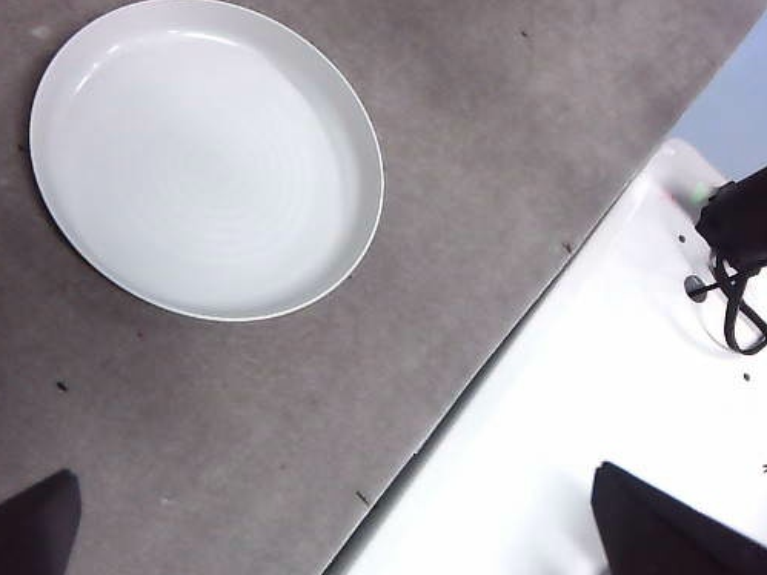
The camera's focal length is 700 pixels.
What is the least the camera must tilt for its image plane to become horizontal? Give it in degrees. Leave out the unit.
31
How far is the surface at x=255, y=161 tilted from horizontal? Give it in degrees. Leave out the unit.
1
